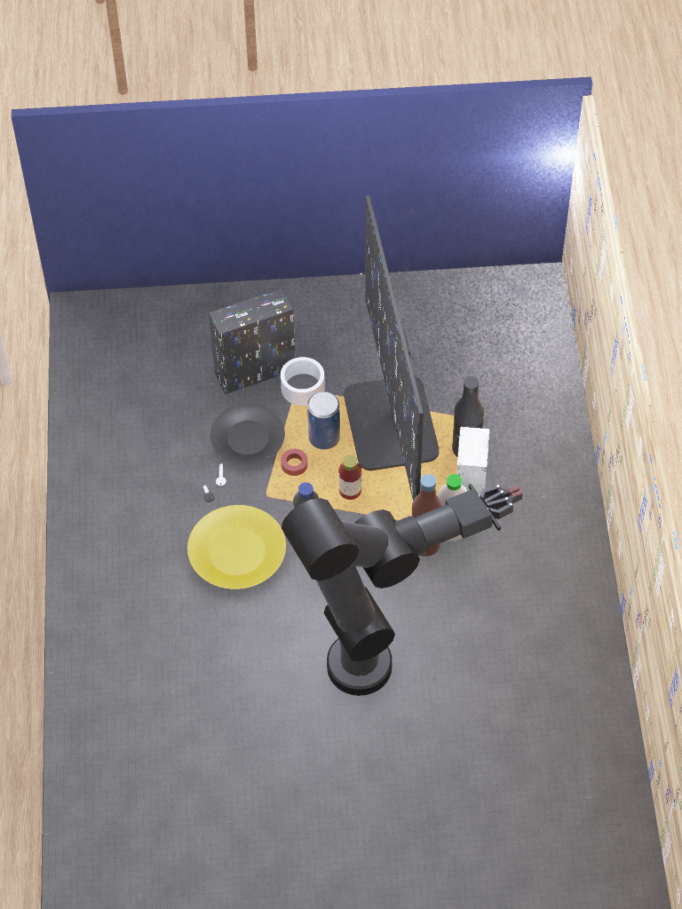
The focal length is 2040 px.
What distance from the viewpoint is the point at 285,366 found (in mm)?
4295

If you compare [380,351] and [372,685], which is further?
[380,351]

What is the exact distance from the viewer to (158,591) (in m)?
4.047

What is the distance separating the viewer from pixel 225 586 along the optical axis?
4.027 meters

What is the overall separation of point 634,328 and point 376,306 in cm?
61.7

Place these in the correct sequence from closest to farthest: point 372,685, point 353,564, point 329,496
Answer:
1. point 353,564
2. point 372,685
3. point 329,496

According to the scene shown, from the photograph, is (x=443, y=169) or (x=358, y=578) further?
(x=443, y=169)

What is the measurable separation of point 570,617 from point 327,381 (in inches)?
29.52

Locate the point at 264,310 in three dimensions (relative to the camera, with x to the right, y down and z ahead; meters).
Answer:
(-0.157, -0.295, 4.174)

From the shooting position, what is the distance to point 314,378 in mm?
4337

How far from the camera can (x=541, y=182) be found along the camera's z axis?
4322mm

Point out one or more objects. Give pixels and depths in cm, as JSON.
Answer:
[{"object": "box", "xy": [252, 340], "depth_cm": 420.3}, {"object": "can", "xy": [323, 420], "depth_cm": 414.0}]

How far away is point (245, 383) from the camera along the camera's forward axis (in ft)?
14.145

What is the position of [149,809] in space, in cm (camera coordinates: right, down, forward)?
(-35.5, 65.8, 378.6)

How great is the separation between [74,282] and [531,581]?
123.3 centimetres

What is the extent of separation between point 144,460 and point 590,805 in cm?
116.6

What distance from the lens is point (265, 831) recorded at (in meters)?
3.759

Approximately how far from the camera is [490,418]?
168.30 inches
